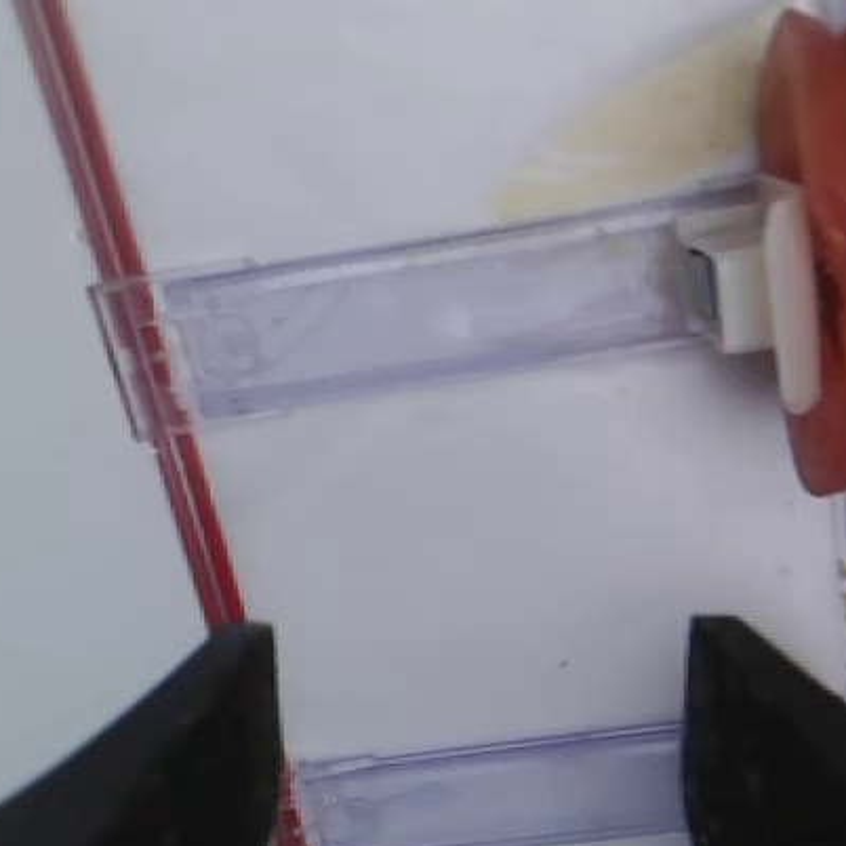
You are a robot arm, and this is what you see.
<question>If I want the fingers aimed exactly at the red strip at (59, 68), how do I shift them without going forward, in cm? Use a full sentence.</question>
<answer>To center the red strip at (59, 68) on the tool axis, the gripper moves 9.1 centimeters to the left and 6.6 centimeters up.</answer>
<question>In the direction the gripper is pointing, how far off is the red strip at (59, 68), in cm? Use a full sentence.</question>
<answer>The gripper's remaining advance to be level with the red strip at (59, 68) is 14.1 centimeters.</answer>
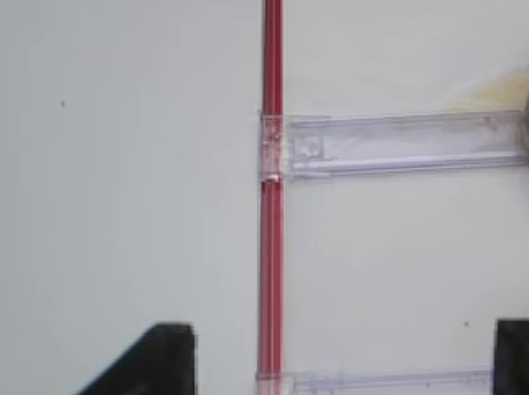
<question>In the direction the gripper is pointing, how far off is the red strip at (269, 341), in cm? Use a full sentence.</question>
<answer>The gripper's remaining advance to be level with the red strip at (269, 341) is 20.3 centimeters.</answer>
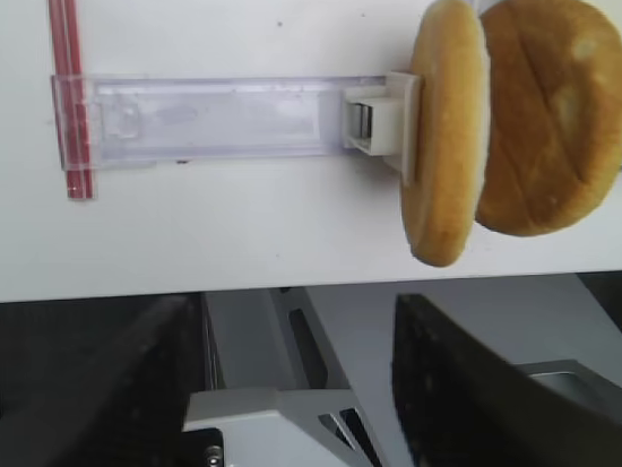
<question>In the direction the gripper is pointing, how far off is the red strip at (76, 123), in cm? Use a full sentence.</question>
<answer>The gripper's remaining advance to be level with the red strip at (76, 123) is 12.9 centimeters.</answer>
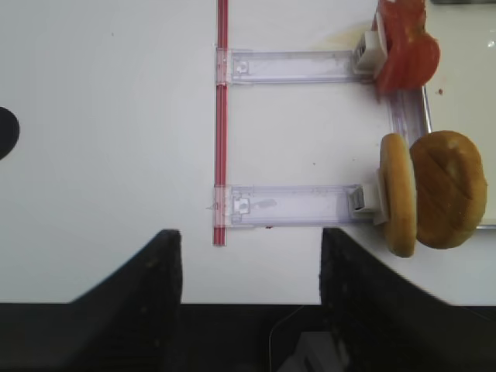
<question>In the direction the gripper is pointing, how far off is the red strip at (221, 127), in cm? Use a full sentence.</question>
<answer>The gripper's remaining advance to be level with the red strip at (221, 127) is 24.8 centimeters.</answer>
